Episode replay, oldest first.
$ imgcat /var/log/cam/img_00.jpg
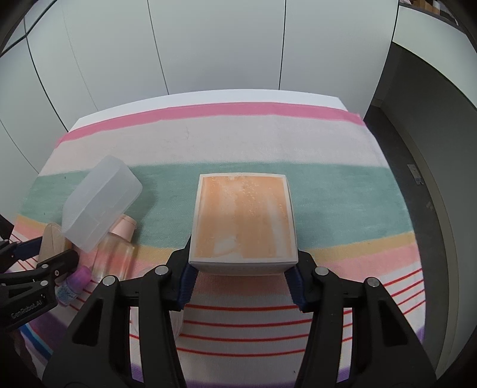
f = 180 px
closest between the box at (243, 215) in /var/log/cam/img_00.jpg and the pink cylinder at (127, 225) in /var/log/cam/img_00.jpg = The box
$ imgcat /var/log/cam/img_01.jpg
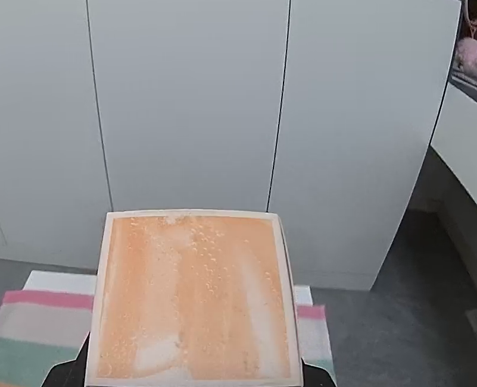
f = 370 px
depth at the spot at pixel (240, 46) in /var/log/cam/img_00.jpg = 20.0 inches
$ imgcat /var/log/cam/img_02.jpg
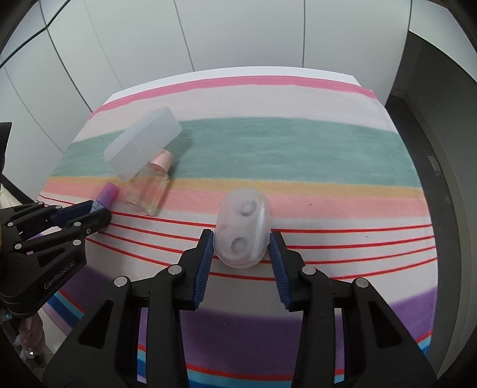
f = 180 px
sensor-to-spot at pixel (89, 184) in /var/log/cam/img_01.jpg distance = 40.5 inches
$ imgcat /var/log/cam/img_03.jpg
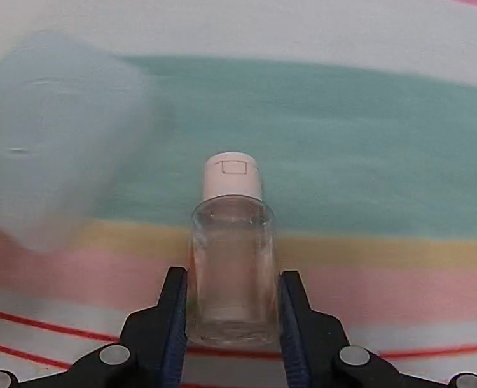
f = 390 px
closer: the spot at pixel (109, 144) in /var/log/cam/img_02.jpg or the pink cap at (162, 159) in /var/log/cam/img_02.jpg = The pink cap at (162, 159) in /var/log/cam/img_02.jpg
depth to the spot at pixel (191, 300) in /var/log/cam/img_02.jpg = 2.4 inches
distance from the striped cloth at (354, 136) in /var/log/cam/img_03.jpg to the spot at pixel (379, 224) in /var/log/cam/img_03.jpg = 1.6 inches
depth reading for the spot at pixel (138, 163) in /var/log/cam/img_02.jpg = 5.6 inches
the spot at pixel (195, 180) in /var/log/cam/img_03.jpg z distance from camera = 5.9 inches
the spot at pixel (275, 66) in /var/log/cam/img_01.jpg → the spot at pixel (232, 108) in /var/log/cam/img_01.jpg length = 6.0 inches
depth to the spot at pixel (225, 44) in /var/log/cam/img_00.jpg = 19.6 inches
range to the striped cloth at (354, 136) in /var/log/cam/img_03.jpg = 6.4 inches
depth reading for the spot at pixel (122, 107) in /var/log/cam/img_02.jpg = 10.7 inches
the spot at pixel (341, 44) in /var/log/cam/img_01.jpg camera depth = 31.6 inches
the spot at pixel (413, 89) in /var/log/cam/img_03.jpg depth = 6.9 inches
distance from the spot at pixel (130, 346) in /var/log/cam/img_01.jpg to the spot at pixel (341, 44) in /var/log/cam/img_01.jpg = 34.3 inches
